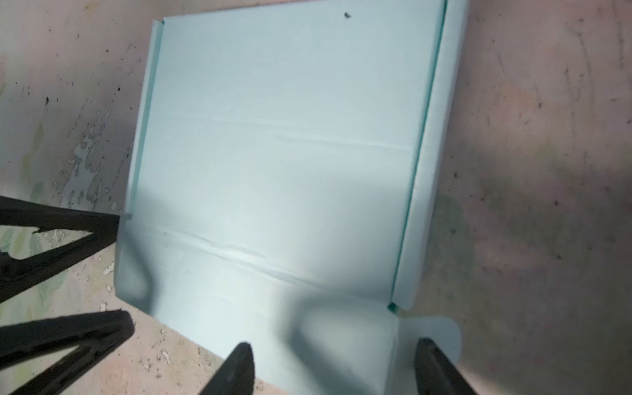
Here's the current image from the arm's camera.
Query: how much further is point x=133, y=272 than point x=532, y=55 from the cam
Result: It's 1.6 inches farther away.
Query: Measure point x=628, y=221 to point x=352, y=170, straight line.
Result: I get 4.0 inches.
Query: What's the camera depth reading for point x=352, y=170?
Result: 4.0 inches, roughly.
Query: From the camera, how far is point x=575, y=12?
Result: Its depth is about 4.2 inches.
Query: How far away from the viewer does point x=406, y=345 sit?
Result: Depth: 3.7 inches.
